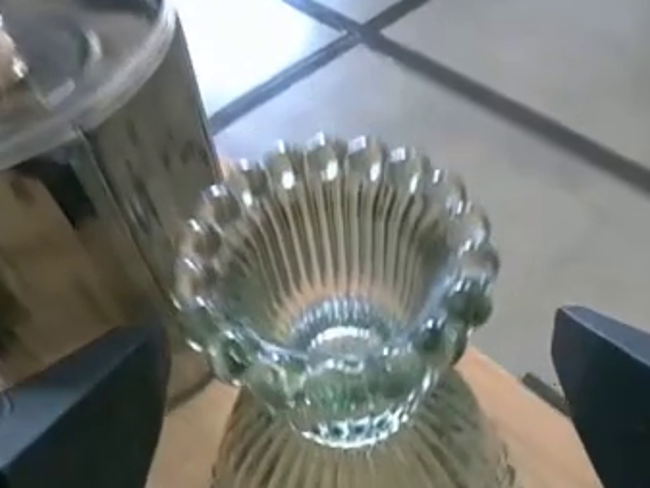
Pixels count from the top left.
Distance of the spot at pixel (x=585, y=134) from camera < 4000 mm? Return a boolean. true
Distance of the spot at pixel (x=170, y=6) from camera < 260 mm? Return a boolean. true
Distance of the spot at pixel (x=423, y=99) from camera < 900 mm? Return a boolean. false
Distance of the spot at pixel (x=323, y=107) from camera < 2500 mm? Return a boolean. true
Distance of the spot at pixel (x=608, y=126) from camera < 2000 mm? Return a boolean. true
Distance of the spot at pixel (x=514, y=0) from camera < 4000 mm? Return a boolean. true
